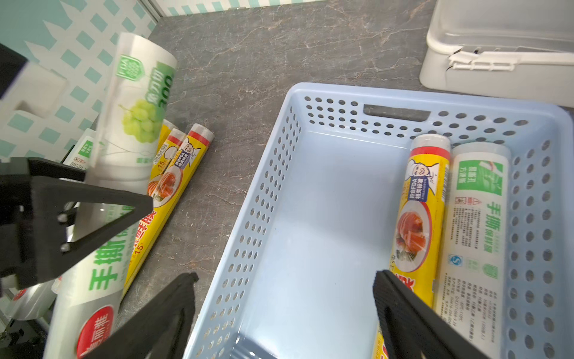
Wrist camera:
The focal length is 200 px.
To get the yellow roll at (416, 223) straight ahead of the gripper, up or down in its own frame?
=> For pointing at the yellow roll at (416, 223), the required vertical shift in the tool frame is down.
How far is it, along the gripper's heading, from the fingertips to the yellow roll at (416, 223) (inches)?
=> I'd say 4.0 inches.
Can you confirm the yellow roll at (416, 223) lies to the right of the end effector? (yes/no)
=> yes
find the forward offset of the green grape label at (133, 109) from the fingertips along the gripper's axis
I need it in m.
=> Close to 0.102 meters.
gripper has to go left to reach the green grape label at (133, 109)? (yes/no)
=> yes
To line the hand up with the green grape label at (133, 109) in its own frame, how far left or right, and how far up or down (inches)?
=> Move the gripper 4.7 inches to the left and 2.3 inches up.
